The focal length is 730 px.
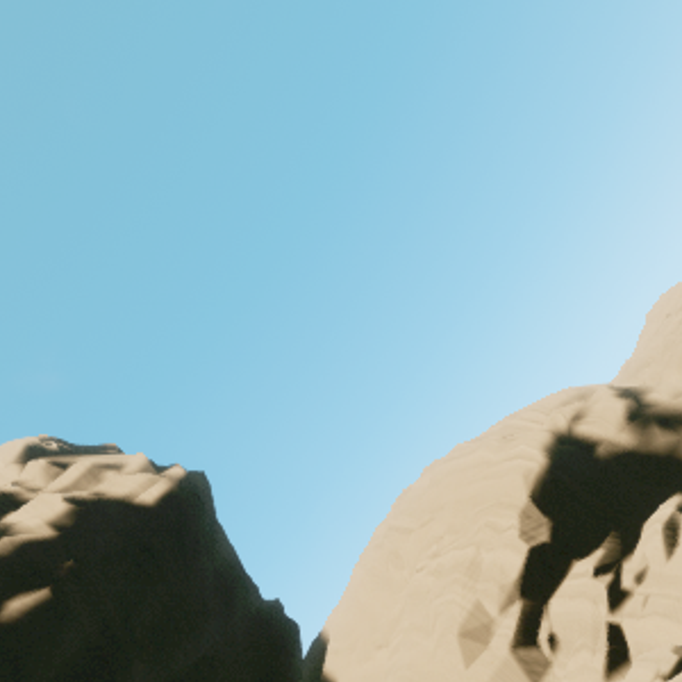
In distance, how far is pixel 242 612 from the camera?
111ft

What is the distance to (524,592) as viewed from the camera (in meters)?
18.0

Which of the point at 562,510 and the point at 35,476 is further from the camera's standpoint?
the point at 35,476

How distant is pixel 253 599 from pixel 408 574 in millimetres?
15458

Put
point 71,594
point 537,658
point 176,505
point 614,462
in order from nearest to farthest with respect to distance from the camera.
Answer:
1. point 537,658
2. point 614,462
3. point 71,594
4. point 176,505

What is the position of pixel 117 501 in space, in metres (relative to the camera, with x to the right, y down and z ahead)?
(-11.12, 8.15, 34.83)

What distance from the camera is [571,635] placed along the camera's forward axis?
16890 millimetres

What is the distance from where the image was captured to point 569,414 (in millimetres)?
25725

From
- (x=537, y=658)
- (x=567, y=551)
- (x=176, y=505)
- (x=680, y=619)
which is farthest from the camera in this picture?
(x=176, y=505)

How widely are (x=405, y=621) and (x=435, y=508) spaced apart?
415 cm

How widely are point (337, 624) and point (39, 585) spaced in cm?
1136

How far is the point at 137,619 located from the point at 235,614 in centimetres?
679

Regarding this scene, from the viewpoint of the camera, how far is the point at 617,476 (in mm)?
22323

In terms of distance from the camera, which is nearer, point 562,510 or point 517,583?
point 517,583

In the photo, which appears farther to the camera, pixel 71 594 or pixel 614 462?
pixel 71 594

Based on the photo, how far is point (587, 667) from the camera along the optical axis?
52.5ft

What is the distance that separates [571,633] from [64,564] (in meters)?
19.8

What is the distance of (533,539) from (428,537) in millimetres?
4212

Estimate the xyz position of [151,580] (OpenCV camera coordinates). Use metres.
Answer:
(-8.10, 10.34, 29.37)

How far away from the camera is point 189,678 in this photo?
2741 centimetres

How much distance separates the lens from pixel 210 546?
35946mm

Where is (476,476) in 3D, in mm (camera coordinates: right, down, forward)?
(4209, 4414, 22488)

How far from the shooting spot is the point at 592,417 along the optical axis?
25184 millimetres
